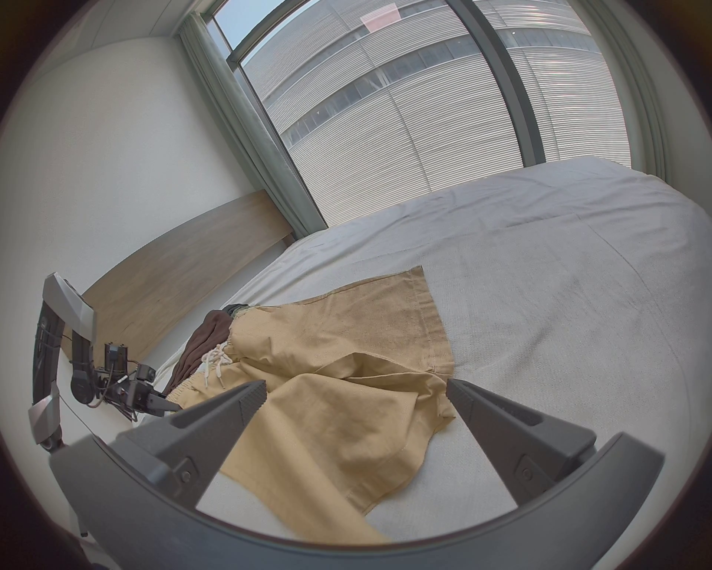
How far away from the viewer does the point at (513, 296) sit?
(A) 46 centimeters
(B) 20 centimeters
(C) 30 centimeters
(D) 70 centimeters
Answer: B
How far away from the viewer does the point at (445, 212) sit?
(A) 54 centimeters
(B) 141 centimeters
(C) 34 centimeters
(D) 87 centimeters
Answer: A
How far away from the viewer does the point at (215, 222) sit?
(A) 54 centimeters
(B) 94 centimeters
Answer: B
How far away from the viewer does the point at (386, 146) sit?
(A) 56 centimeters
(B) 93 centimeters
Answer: B
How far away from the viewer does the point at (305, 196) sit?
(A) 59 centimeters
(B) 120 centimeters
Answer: B
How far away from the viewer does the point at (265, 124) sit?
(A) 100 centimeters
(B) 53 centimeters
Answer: A
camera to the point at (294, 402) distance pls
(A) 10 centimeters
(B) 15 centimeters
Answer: B
